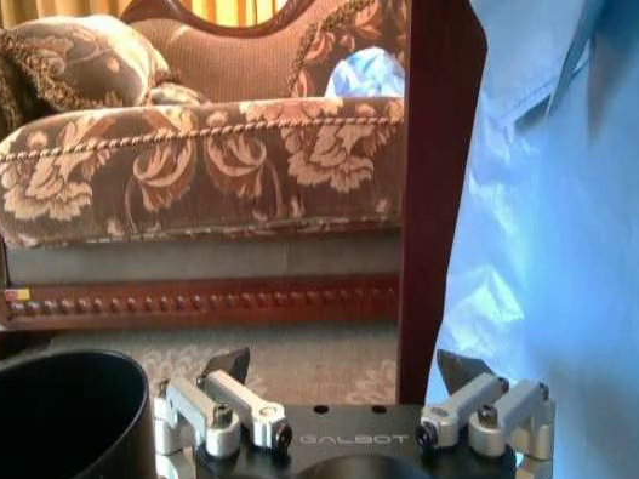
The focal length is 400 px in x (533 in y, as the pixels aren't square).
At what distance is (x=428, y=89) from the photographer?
0.561m

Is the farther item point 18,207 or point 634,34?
point 18,207

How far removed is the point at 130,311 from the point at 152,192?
0.841ft

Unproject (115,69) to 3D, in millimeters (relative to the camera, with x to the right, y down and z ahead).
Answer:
(-543, -340, 1041)

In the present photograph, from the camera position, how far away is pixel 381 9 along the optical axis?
1449 millimetres

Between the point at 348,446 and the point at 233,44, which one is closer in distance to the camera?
the point at 348,446

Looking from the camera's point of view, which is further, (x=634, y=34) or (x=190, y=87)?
(x=190, y=87)

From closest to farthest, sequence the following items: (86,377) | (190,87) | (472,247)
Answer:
(472,247) → (86,377) → (190,87)

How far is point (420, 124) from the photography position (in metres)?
0.569

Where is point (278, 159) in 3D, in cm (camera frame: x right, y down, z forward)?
(-8.8, -12.9, 84.2)

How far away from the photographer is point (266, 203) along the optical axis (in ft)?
2.771

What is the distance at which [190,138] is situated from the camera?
83.6 centimetres

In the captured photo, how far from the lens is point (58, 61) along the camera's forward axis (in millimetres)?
942

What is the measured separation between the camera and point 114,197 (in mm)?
833

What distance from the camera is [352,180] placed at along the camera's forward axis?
0.850 m

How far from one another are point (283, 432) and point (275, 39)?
171.5 centimetres

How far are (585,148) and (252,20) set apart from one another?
7.682ft

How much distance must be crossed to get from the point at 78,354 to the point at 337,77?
0.957 metres

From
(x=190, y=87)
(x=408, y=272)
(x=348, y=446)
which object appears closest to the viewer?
(x=348, y=446)

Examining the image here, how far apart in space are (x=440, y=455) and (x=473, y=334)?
6.44 inches

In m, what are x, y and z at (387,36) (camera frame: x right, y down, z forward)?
(0.249, -0.558, 1.434)

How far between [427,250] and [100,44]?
952mm

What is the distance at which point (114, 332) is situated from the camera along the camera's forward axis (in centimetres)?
109.6
